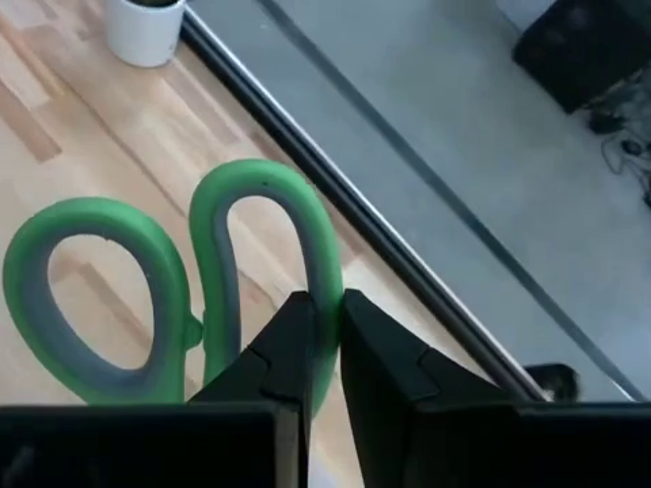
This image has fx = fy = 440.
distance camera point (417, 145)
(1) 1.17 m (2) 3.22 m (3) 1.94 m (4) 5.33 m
3
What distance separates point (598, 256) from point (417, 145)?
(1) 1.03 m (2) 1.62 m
1
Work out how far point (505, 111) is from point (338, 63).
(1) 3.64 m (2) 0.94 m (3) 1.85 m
2
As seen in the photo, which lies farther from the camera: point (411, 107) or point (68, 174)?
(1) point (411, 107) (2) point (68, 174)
1
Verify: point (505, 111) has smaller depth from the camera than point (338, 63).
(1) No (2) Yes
1
